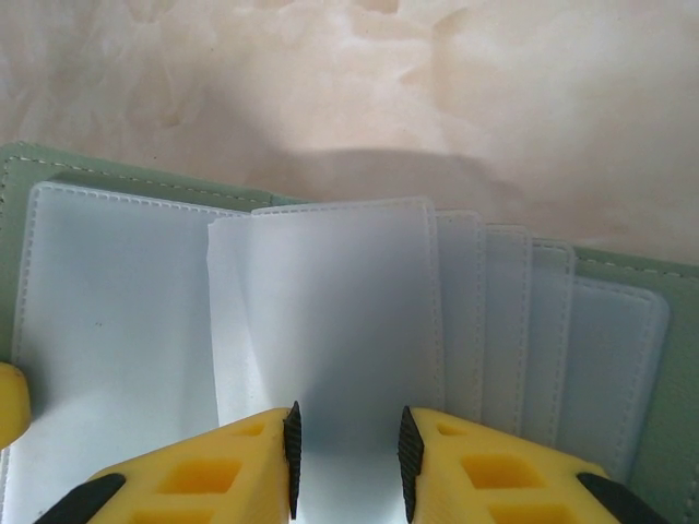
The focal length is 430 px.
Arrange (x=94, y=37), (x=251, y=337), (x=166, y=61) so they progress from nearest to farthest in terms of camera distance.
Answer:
(x=251, y=337) < (x=166, y=61) < (x=94, y=37)

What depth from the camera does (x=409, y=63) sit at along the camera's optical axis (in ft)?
0.331

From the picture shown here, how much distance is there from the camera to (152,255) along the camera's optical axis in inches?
3.50

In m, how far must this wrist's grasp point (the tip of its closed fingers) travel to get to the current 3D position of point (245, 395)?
0.025

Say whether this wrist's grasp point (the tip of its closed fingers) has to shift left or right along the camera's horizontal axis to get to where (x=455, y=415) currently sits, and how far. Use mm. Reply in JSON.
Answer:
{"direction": "right", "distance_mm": 21}

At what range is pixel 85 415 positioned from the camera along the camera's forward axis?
9.8 cm

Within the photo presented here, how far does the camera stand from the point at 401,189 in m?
0.102

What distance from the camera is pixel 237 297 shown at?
0.094m

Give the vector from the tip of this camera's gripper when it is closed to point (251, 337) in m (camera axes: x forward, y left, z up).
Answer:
(0.001, 0.022, 0.020)

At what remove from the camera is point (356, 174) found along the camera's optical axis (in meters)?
0.109

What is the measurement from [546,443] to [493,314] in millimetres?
26

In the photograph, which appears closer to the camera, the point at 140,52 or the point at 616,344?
the point at 616,344

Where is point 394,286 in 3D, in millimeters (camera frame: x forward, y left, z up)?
(87, -9, -4)

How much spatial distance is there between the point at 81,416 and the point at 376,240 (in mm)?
79

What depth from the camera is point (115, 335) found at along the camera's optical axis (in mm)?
91

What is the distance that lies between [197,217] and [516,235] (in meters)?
0.065

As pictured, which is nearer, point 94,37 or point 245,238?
point 245,238

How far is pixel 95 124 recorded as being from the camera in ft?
0.602

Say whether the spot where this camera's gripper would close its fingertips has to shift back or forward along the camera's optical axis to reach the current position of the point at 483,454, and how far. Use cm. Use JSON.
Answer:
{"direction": "back", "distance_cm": 2.4}

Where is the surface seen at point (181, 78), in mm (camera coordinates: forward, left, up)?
(150, 59, 66)

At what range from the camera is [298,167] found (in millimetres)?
120

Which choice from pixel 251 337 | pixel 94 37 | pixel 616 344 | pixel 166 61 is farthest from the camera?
pixel 94 37

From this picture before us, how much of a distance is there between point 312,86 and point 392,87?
25 mm

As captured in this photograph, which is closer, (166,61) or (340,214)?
(340,214)

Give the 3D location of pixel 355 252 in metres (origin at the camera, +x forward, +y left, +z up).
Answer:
(0.087, -0.001, 0.003)

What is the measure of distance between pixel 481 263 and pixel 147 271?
6.8cm

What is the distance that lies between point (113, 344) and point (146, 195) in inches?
1.29
